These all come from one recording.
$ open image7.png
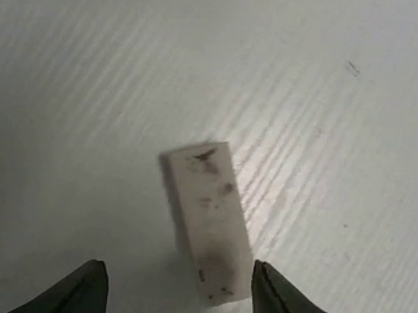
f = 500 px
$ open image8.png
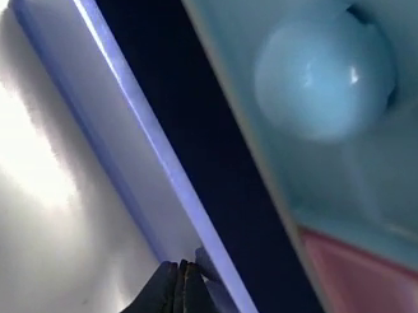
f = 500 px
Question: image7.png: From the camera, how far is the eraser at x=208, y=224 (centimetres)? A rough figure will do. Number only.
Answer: 17

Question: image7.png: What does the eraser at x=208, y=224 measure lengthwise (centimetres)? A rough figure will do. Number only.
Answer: 5

